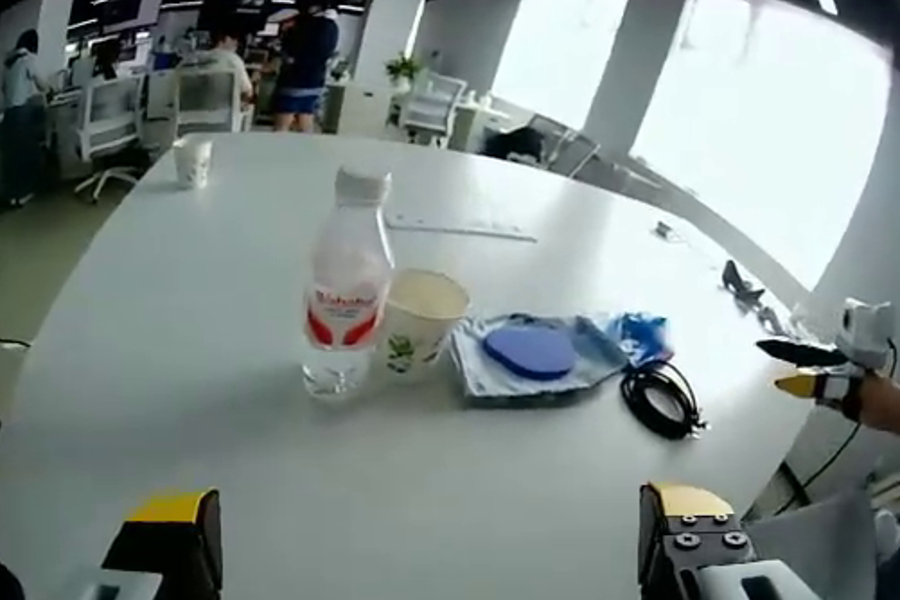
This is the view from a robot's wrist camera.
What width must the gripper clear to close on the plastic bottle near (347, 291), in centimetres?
about 4.9 cm
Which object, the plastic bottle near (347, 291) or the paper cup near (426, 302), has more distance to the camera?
the paper cup
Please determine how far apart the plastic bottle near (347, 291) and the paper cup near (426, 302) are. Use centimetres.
about 10.0 cm
